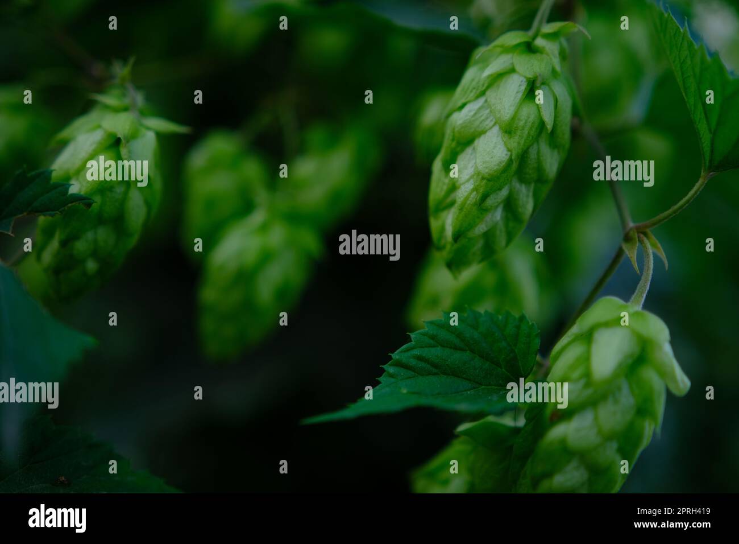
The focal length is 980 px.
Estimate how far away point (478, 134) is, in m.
0.165
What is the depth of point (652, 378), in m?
0.148
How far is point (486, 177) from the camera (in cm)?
16.1
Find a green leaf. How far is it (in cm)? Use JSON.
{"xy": [453, 367], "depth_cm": 16.5}
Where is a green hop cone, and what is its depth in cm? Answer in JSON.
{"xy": [499, 145], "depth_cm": 16.2}
